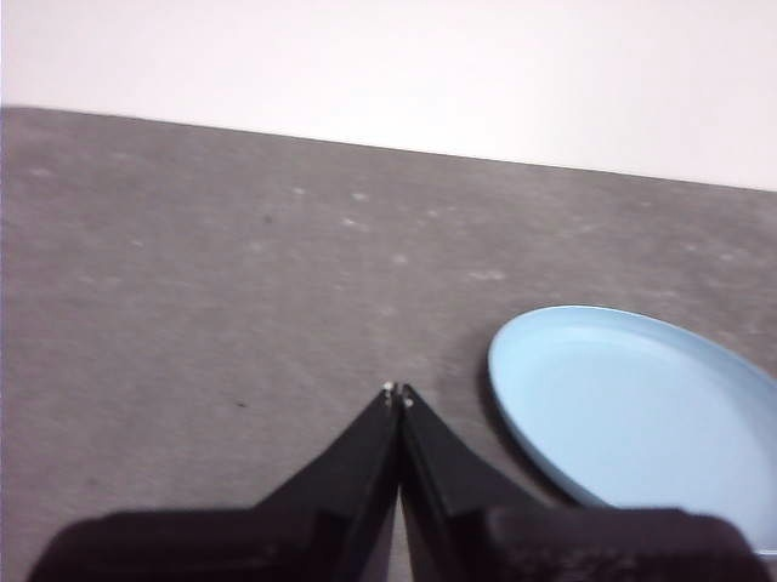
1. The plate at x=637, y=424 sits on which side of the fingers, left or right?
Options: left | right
right
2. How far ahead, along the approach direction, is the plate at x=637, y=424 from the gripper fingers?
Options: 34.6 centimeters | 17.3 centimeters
17.3 centimeters
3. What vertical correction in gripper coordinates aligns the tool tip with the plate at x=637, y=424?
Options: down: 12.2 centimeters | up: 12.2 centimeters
down: 12.2 centimeters
